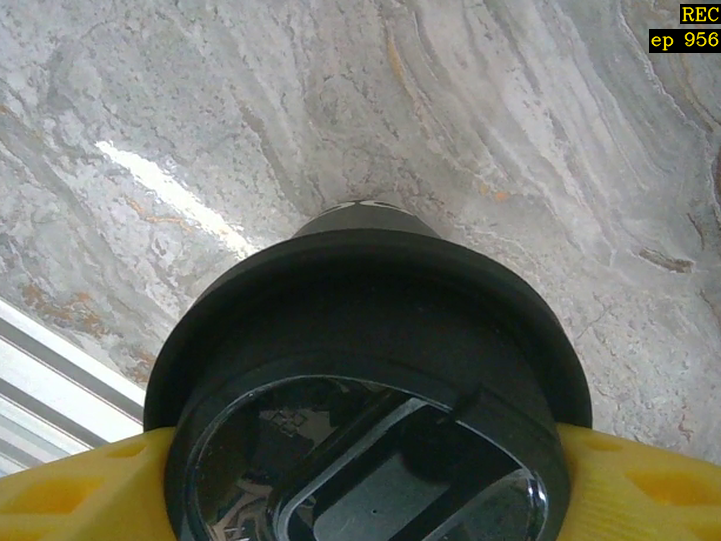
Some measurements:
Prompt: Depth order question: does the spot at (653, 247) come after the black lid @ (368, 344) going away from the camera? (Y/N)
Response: Y

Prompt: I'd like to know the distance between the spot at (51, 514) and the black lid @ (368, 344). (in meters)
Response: 0.050 meters

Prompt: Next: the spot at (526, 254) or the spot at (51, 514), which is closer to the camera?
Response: the spot at (51, 514)

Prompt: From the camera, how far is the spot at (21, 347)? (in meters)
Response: 0.208 meters

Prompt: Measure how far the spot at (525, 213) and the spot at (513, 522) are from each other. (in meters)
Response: 0.130 meters

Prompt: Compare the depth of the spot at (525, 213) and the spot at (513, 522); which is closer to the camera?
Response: the spot at (513, 522)

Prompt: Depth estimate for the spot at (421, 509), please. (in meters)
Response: 0.086 meters

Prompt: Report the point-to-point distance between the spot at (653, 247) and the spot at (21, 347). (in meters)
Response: 0.281 meters

